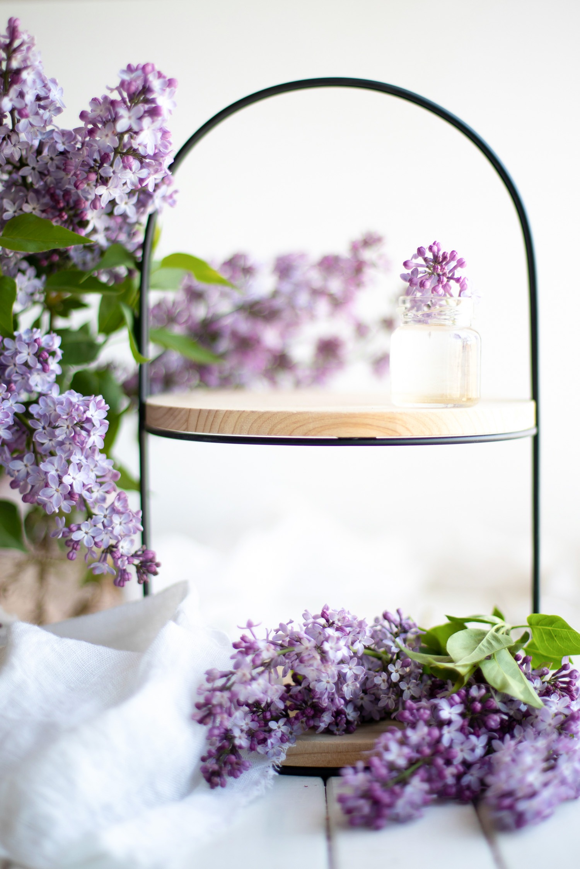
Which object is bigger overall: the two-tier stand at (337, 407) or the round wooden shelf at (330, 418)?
The two-tier stand is the bigger object.
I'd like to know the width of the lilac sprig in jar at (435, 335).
Around 5.2 cm across.
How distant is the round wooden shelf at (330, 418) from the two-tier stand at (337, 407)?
Around 5.7 cm.
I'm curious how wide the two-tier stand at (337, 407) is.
I'd estimate 22.8 cm.
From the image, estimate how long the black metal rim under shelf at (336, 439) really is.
close to 21.8 cm
